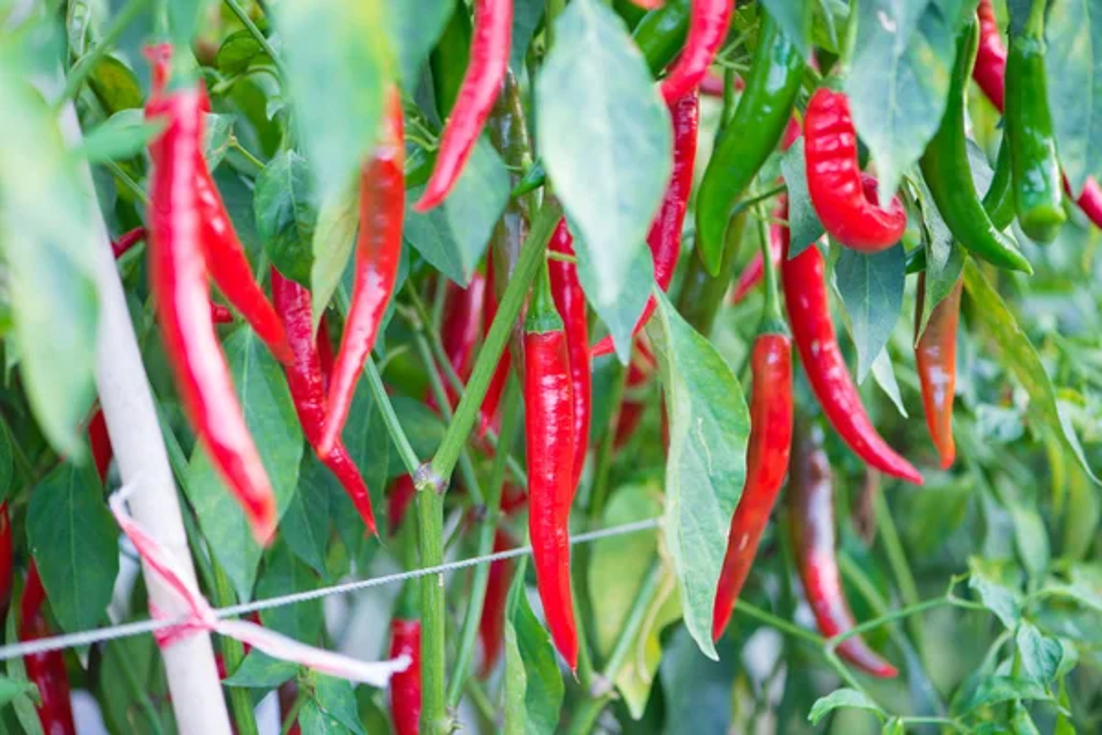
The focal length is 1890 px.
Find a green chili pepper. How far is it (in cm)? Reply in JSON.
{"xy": [748, 136], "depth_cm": 62.9}
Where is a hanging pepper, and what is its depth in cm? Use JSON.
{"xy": [193, 307], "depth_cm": 49.3}
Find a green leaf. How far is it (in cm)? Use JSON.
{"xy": [698, 458], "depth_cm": 63.7}
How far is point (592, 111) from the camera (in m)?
0.484
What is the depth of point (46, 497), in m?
0.711
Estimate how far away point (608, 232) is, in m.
0.473
